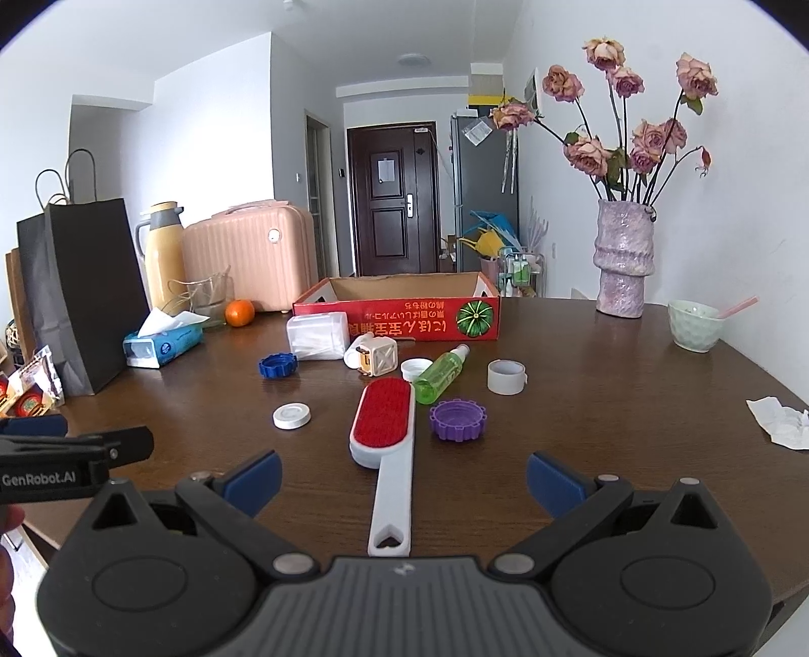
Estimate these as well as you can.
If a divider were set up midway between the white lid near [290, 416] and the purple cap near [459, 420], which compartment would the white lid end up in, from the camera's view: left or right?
Left.
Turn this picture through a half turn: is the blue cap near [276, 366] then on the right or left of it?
Right.
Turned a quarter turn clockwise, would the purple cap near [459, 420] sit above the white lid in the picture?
No.
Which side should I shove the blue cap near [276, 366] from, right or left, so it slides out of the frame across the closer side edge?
Right.
